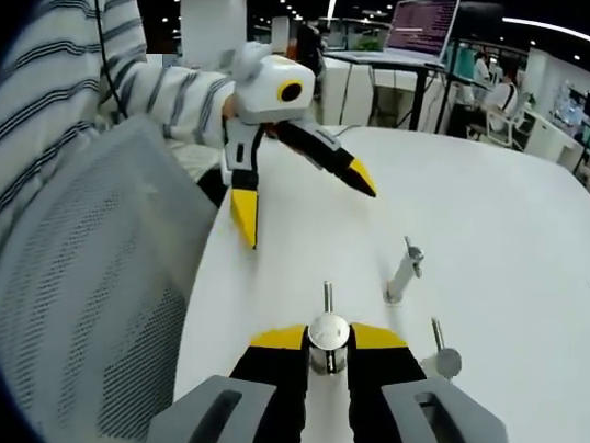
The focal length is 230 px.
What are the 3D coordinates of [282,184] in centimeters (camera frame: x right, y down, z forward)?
(-1.8, -5.1, 32.5)

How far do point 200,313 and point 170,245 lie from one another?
86 mm

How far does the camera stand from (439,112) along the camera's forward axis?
148.8 cm

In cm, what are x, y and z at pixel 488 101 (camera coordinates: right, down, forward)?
(160.1, -105.0, 126.0)

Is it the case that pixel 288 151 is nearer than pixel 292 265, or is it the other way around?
pixel 292 265

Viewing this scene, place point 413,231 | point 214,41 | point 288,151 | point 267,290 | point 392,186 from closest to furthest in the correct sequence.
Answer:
point 267,290 < point 413,231 < point 392,186 < point 288,151 < point 214,41

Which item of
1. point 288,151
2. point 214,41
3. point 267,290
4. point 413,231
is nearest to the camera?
point 267,290

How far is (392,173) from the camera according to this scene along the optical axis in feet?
1.108

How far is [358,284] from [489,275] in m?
0.158

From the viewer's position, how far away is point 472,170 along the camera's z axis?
35.0 centimetres

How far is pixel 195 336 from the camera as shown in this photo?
17.1 centimetres

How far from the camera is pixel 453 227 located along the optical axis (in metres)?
0.245

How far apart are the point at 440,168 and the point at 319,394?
0.394 m

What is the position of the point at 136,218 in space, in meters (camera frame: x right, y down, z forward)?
(-0.164, -0.003, 0.199)

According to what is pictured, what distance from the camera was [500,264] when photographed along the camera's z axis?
0.636 ft

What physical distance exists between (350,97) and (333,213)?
1.910 meters

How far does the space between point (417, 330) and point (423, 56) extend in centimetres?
67.2

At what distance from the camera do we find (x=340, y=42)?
3824 mm

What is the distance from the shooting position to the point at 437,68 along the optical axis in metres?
0.401

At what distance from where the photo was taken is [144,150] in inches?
8.22

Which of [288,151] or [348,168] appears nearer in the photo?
[348,168]

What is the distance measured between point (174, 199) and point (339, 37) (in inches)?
210.26

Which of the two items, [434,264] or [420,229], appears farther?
[420,229]
